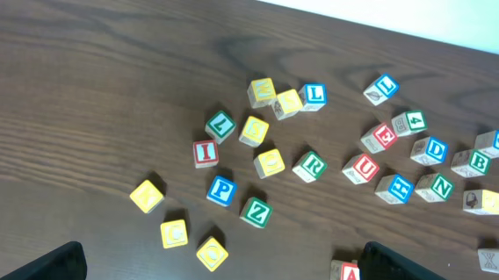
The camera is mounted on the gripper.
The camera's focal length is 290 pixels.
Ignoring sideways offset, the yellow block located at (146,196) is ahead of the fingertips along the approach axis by 22.5 centimeters.
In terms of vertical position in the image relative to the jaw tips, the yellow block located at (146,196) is further up.
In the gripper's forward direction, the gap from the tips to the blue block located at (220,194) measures 23.6 centimeters.
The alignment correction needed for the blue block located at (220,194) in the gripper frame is 0.1 centimeters right and 12.9 centimeters down.
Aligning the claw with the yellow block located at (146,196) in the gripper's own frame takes 9.1 centimeters left and 12.5 centimeters down.
